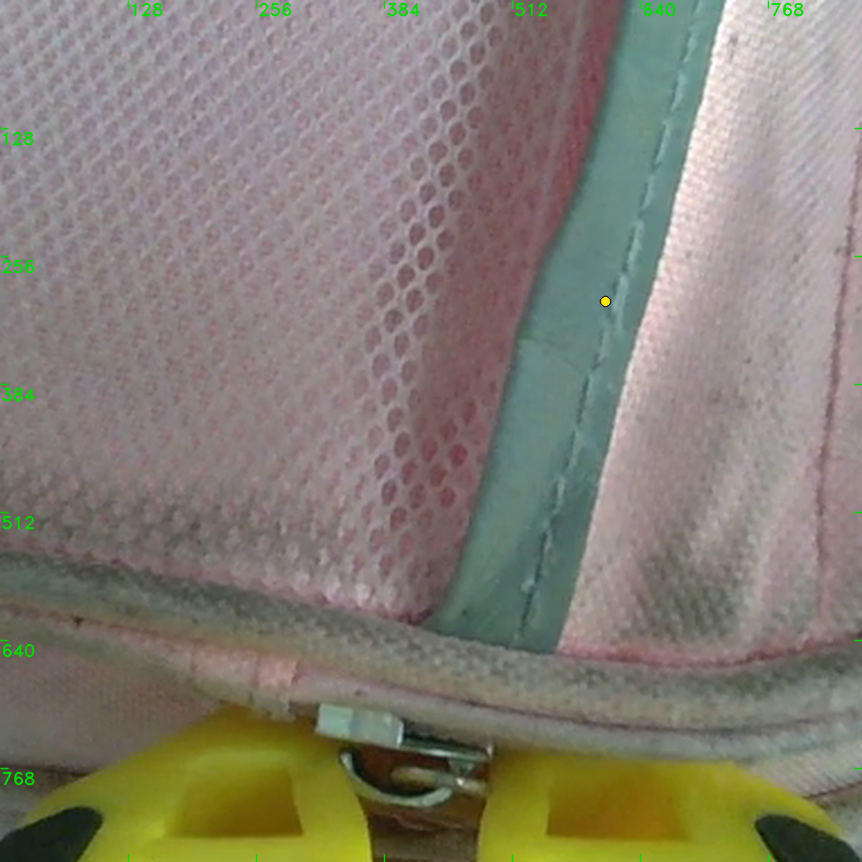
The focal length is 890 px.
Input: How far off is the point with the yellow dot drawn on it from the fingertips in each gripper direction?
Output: 1.3 centimeters to the right, 5.0 centimeters up, 0.8 centimeters back.
